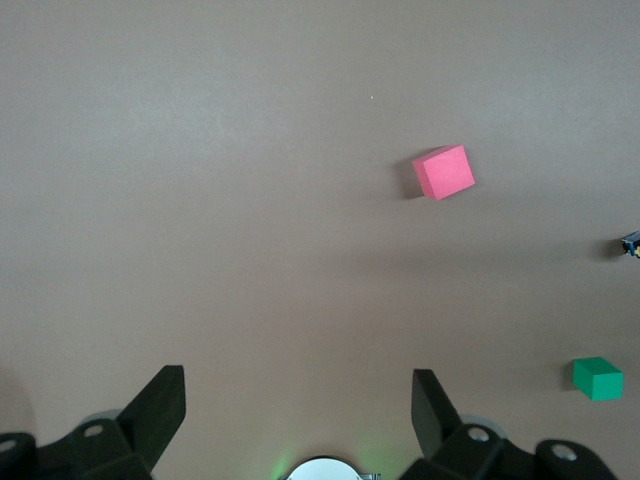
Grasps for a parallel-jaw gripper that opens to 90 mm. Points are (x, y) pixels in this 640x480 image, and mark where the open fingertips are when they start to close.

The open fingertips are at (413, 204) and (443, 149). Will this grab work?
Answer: No

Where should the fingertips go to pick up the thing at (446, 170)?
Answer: [[434, 144], [451, 196]]

